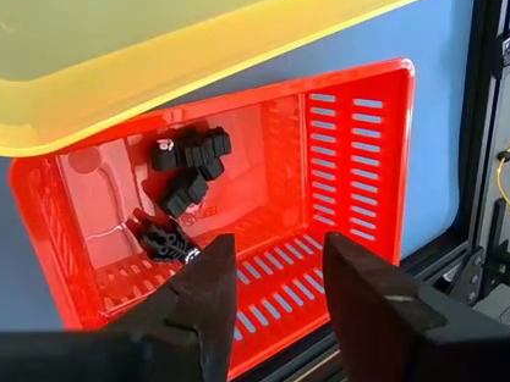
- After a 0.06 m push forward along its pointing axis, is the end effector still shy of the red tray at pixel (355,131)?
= Yes
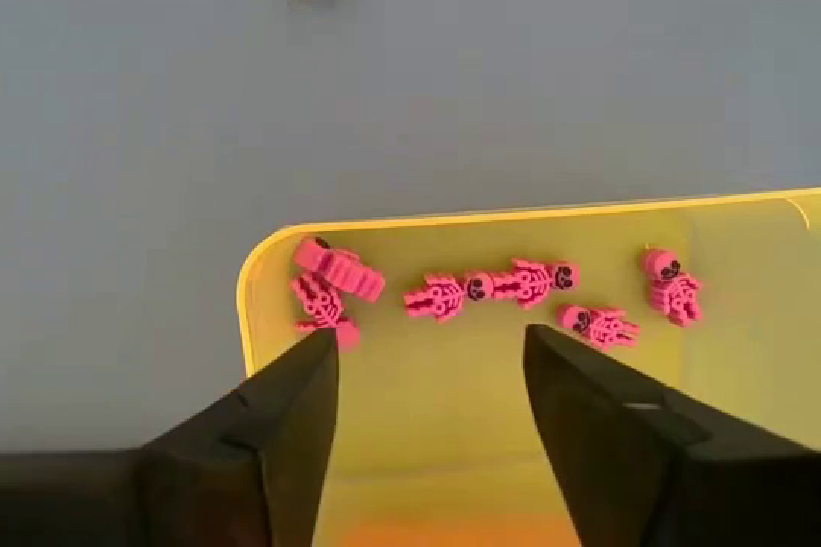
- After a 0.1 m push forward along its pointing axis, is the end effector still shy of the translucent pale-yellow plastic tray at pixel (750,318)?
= No
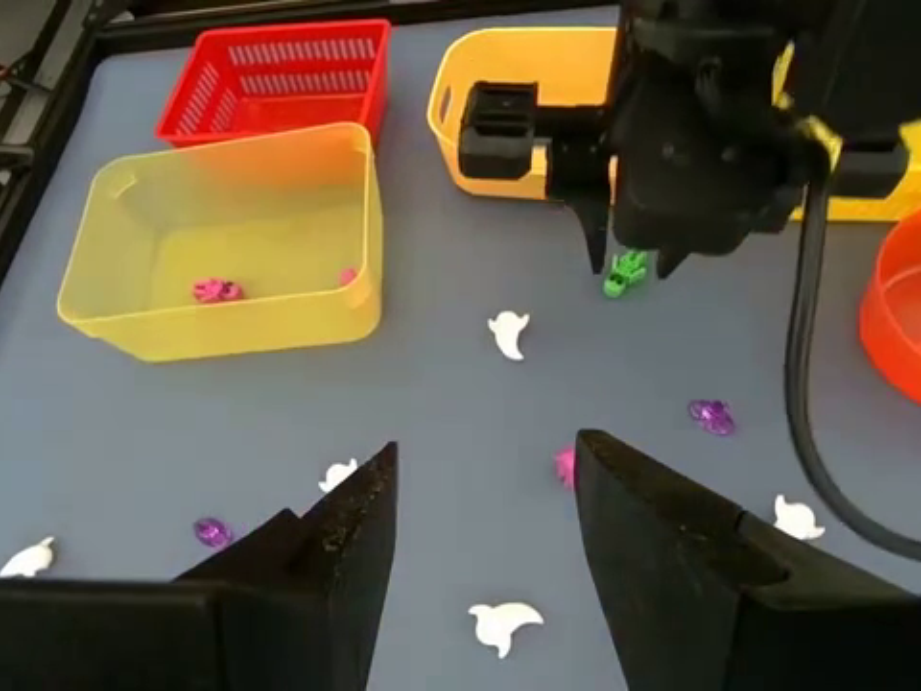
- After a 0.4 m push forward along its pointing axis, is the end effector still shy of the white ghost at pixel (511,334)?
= No
